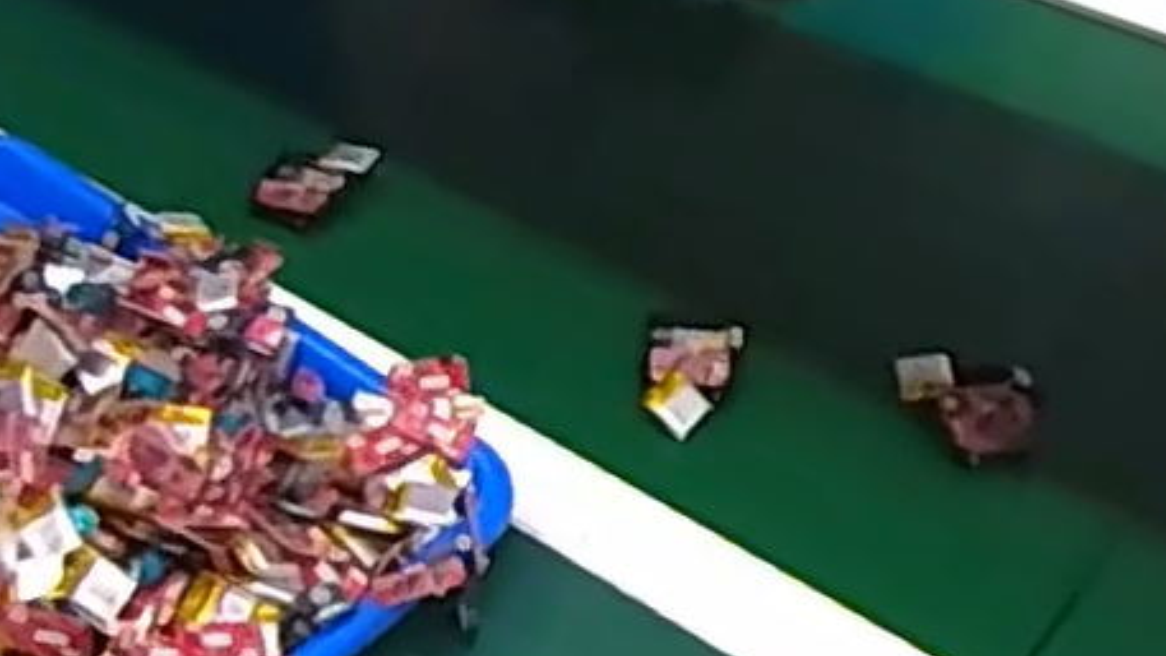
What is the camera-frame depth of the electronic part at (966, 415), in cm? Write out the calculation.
Opposite edges: (897, 397), (1040, 398)
Actual size parallel to the image plane ~ 5.4 cm
Apparent size = sqrt((1040 - 897)**2 + (398 - 397)**2) = 143 px
Focal length ~ 1660 px
Distance from the camera = focal length * actual size / apparent size = 1660 * 5.4 / 143 = 62.7 cm
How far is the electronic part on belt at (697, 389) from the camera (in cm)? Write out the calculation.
Opposite edges: (684, 323), (684, 441)
Actual size parallel to the image plane ~ 4.7 cm
Apparent size = 441 - 323 = 118 px
Distance from the camera = focal length * actual size / apparent size = 1660 * 4.7 / 118 = 66.1 cm
